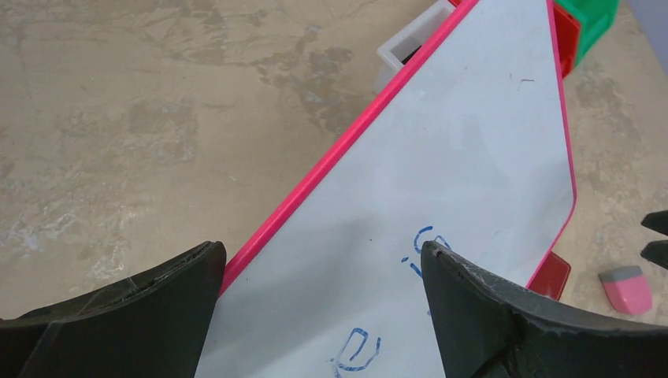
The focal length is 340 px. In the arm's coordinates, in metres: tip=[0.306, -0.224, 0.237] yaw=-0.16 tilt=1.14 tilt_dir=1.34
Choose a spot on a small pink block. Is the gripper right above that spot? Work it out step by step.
Small pink block: pixel (625, 283)
Spot straight below the gripper: (294, 277)
Error right in the picture ≈ 0.392 m
Error up in the picture ≈ -0.003 m
Picture right, in the arm's axes = (cos(yaw), sin(yaw)) = (cos(-0.16), sin(-0.16)) = (0.987, -0.159)
Picture up, in the arm's axes = (-sin(yaw), cos(yaw)) = (0.159, 0.987)
Move = error right × picture right + error up × picture up = 0.392 × (0.987, -0.159) + (-0.003) × (0.159, 0.987) = (0.386, -0.065) m
New position = tip + move = (0.306, -0.224) + (0.386, -0.065) = (0.692, -0.289) m
Length of the move = √(0.386² + (-0.065)²) = 0.391 m
Lined up (within 0.02 m)? 0.391 ≥ 0.02, so no
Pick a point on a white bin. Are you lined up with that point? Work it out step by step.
White bin: pixel (406, 41)
Spot straight below the gripper: (294, 277)
Error right in the picture ≈ 0.107 m
Error up in the picture ≈ 0.249 m
Picture right, in the arm's axes = (cos(yaw), sin(yaw)) = (cos(-0.16), sin(-0.16)) = (0.987, -0.159)
Picture up, in the arm's axes = (-sin(yaw), cos(yaw)) = (0.159, 0.987)
Move = error right × picture right + error up × picture up = 0.107 × (0.987, -0.159) + 0.249 × (0.159, 0.987) = (0.145, 0.229) m
New position = tip + move = (0.306, -0.224) + (0.145, 0.229) = (0.451, 0.005) m
Length of the move = √(0.145² + 0.229²) = 0.271 m
Lined up (within 0.02 m)? 0.271 ≥ 0.02, so no
